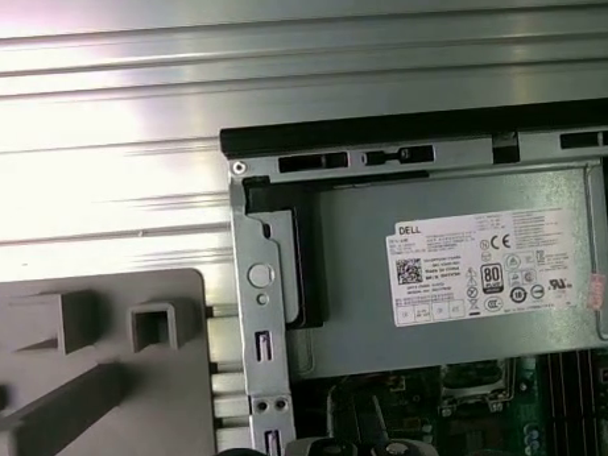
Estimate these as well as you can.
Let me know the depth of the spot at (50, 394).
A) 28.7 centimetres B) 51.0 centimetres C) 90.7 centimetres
A
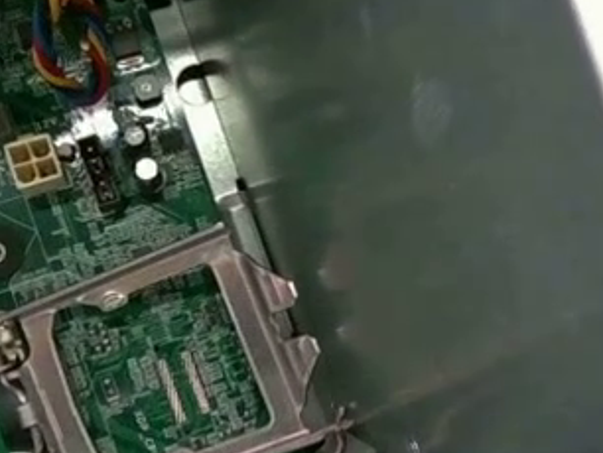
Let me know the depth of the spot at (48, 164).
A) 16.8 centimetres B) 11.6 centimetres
A
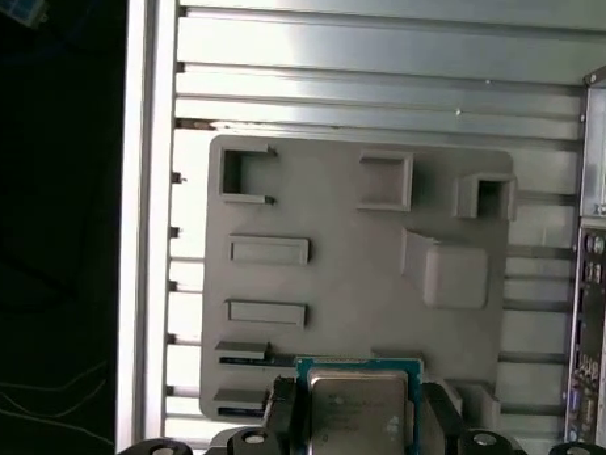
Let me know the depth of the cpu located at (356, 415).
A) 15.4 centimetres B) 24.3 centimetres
A
